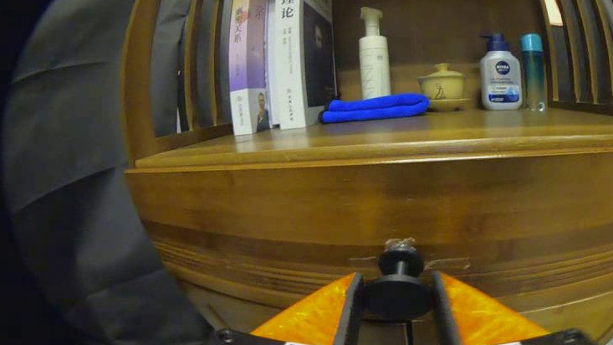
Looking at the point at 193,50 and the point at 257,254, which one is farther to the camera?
the point at 193,50

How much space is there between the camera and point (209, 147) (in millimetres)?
260

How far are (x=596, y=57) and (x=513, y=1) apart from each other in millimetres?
236

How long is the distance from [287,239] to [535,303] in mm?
185

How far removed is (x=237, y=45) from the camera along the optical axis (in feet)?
1.03

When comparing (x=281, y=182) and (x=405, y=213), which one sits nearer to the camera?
(x=405, y=213)

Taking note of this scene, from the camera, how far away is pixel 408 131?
190mm

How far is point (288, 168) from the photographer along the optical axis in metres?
0.17

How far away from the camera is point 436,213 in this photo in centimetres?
13.9

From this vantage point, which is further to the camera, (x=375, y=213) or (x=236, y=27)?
(x=236, y=27)

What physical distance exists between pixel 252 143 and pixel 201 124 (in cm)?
16.2

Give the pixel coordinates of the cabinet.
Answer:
(196, 292)

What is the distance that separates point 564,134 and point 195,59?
401 millimetres

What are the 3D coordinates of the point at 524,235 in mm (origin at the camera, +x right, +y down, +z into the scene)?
(124, 46, 120)

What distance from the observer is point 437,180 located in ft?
0.44

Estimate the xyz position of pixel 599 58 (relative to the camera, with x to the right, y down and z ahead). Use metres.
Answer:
(0.345, -0.176, 0.162)

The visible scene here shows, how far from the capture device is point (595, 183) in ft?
0.31

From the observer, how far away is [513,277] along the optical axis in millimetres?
127

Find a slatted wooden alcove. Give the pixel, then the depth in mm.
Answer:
(598, 24), 135 mm

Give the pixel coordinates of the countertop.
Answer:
(447, 132)
